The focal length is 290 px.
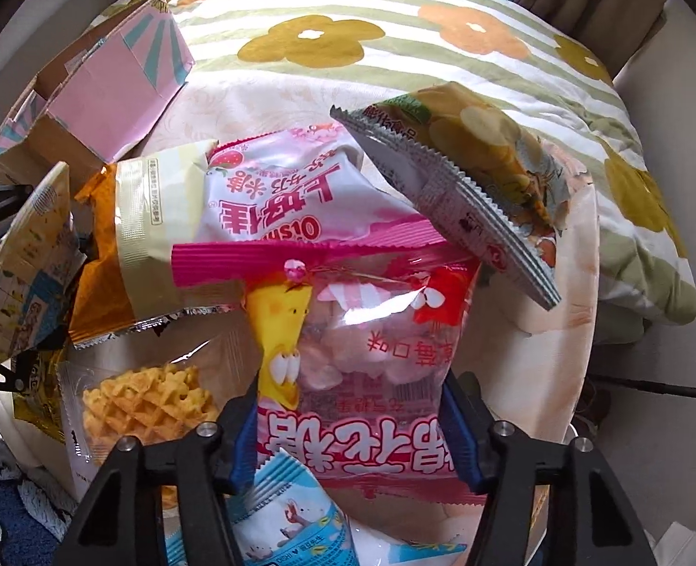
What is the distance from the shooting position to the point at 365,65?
428mm

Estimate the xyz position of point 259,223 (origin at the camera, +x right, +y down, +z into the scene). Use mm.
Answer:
(-36, -24, 113)

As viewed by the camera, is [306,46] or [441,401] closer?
[441,401]

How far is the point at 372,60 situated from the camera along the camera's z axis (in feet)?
1.420

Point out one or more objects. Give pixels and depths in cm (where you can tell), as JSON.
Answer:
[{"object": "strawberry Oishi bag", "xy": [267, 200], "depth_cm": 11.6}, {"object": "potato-chip bag", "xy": [477, 162], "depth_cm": 9.8}, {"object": "orange bag", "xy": [110, 257], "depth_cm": 10.0}, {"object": "flowered quilt", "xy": [401, 43]}, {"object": "blue-white packet", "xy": [286, 534]}, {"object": "open pink cardboard box", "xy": [100, 95]}]

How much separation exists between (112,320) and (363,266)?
0.123 meters

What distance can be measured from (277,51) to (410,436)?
641 millimetres

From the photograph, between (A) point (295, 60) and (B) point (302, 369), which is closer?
(B) point (302, 369)

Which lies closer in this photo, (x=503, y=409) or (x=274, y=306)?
(x=274, y=306)

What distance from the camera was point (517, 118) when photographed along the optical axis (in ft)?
1.126

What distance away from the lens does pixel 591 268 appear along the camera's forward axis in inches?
4.96

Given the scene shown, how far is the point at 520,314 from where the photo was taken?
0.471 feet

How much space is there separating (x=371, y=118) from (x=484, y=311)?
112 mm

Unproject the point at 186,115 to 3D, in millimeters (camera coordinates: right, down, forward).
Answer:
(-134, -140, 187)

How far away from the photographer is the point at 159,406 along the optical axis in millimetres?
118

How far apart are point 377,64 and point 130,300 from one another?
0.542m

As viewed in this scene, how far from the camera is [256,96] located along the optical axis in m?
0.184

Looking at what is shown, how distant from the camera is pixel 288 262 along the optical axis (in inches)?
4.01
